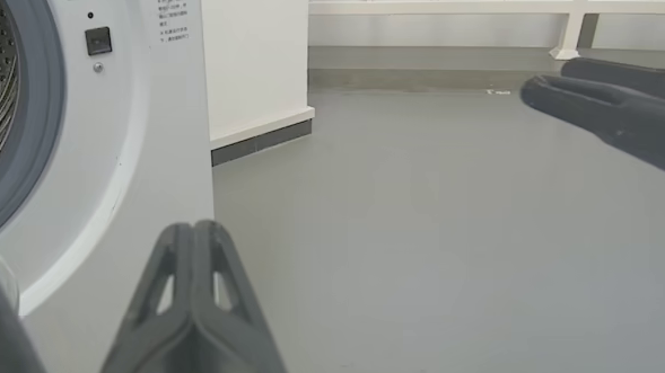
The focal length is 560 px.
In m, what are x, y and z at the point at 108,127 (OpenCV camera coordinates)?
(-0.204, -0.055, 0.482)

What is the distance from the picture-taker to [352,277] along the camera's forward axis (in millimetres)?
962

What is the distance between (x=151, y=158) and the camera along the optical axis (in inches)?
19.93

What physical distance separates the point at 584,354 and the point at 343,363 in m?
0.33

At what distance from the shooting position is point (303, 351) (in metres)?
0.80

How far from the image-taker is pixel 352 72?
182.8cm

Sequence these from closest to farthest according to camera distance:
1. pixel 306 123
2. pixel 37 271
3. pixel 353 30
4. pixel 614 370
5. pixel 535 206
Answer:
1. pixel 37 271
2. pixel 614 370
3. pixel 535 206
4. pixel 306 123
5. pixel 353 30

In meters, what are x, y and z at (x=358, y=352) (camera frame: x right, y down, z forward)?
(0.034, 0.238, 0.810)

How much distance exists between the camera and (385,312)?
2.920ft

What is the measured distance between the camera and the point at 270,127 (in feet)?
4.50

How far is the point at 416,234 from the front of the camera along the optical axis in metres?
1.09

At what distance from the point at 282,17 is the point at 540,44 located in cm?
103.3

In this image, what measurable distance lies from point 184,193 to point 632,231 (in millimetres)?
902

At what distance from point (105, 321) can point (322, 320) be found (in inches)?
15.61

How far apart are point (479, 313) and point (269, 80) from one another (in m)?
0.72

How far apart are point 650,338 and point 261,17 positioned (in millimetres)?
930

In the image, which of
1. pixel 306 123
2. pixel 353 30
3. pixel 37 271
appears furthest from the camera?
pixel 353 30

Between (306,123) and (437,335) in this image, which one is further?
(306,123)

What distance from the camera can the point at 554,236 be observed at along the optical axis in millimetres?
1103

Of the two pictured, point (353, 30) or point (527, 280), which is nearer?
point (527, 280)

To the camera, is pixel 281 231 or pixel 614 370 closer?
pixel 614 370

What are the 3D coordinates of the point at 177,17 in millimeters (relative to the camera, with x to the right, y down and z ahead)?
(-135, -149, 472)

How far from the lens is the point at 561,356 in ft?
2.73
